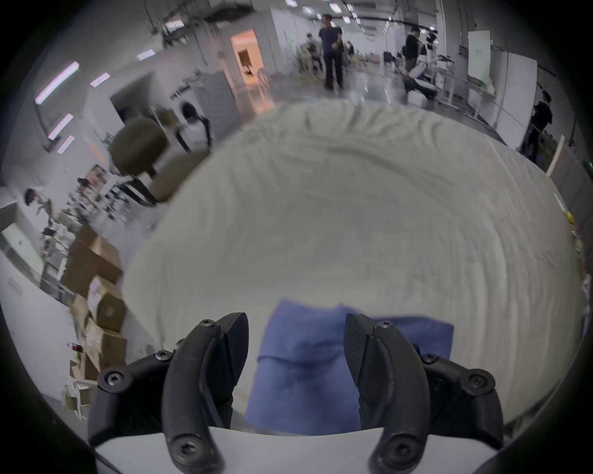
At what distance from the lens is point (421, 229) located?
273 mm

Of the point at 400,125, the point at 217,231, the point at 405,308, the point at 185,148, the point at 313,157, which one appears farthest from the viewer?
the point at 185,148

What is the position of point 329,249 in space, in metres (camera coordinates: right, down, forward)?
(0.055, 0.020, 0.290)

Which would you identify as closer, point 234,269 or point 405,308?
point 405,308

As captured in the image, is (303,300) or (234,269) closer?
(303,300)

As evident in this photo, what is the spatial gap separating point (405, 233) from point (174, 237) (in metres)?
0.51

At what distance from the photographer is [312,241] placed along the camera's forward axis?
0.30 meters

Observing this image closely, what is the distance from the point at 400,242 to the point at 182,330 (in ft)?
1.36

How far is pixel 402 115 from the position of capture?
0.55 meters

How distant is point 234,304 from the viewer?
0.26 m

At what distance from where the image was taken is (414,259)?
0.818 ft

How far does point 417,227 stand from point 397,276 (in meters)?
0.11

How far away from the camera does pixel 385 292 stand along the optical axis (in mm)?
234

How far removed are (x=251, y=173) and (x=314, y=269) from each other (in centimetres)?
32.2

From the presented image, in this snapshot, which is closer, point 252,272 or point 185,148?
point 252,272

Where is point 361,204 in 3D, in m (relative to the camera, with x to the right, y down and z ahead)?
(0.127, -0.066, 0.327)

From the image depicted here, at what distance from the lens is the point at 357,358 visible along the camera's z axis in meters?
0.08

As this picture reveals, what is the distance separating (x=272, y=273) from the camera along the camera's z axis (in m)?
0.28

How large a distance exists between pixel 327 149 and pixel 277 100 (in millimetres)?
3345

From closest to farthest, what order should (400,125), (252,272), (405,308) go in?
(405,308)
(252,272)
(400,125)

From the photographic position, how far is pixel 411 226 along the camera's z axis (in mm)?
281

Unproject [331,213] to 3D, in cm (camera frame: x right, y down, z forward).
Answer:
(6.7, -4.6, 32.8)

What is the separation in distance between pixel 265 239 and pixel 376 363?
28.1cm
